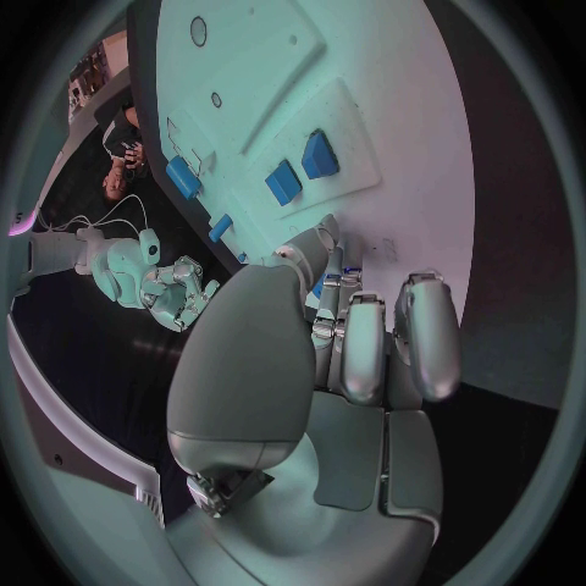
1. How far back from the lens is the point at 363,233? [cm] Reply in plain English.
About 12.6 cm.
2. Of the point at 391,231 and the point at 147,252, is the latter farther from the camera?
Yes
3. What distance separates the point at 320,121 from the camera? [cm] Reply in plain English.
7.6 cm, roughly.
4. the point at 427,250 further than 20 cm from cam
No
